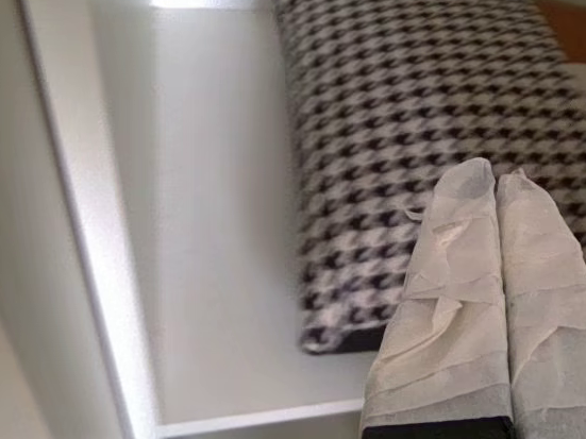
I need to know if point (344, 259) is closer than 0.23 m to the camera.
A: No
B: Yes
Answer: A
Order point (348, 286) and point (496, 111) by distance to the camera: which is closest?
A: point (496, 111)
B: point (348, 286)
Answer: B
Please give distance of point (344, 259) from point (340, 277).
Answer: 0.014 m.
Please determine how far apart point (348, 286) and point (291, 337) are.
A: 0.086 m
B: 0.157 m
Answer: A
Where along the depth axis is point (340, 277), counting from the camera?
A: 0.463 m
B: 0.241 m
C: 0.126 m
Answer: A
Kindly provide the distance between point (496, 111) and point (262, 275).
A: 0.151 m
B: 0.235 m
Answer: B
So how far away from us is point (387, 179) in this picture?
A: 1.015 m
B: 0.508 m
Answer: B
